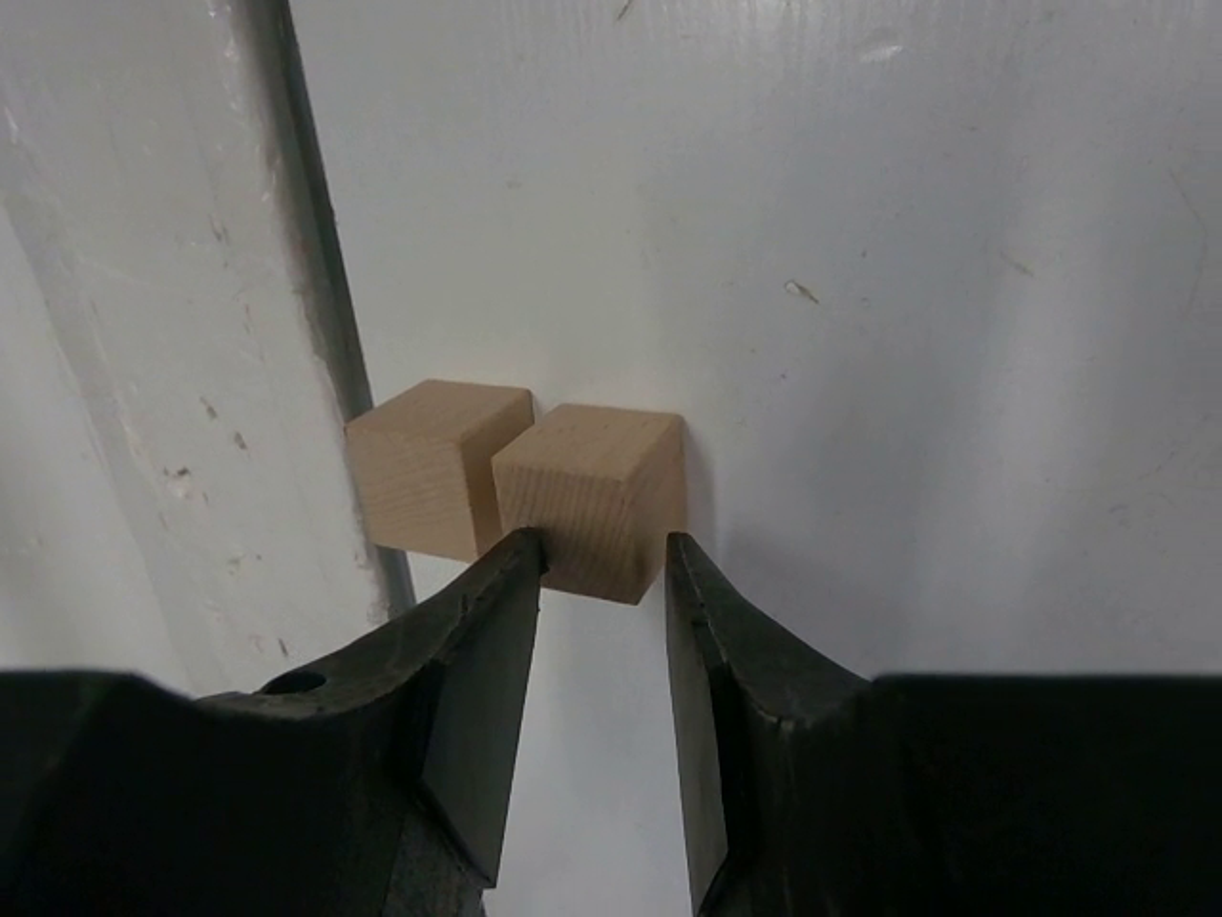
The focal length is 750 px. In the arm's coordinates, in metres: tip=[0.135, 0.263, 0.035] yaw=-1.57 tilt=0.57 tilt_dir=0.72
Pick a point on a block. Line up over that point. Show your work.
Block: pixel (592, 476)
Spot straight below the gripper: (599, 547)
Gap right in the image ≈ 0.000 m
Gap up in the image ≈ 0.016 m
Image right, in the arm's axes = (cos(yaw), sin(yaw)) = (cos(-1.57), sin(-1.57)) = (0.001, -1.000)
Image up, in the arm's axes = (-sin(yaw), cos(yaw)) = (1.000, 0.001)
Move = gap right * image right + gap up * image up = 0.000 * (0.001, -1.000) + 0.016 * (1.000, 0.001) = (0.016, 0.000) m
Target = tip + move = (0.135, 0.263) + (0.016, 0.000) = (0.151, 0.263) m
Distance to move = sqrt(0.016^2 + 0.000^2) = 0.016 m
Lined up before moving (within 0.02 m)? 0.016 < 0.02, so yes
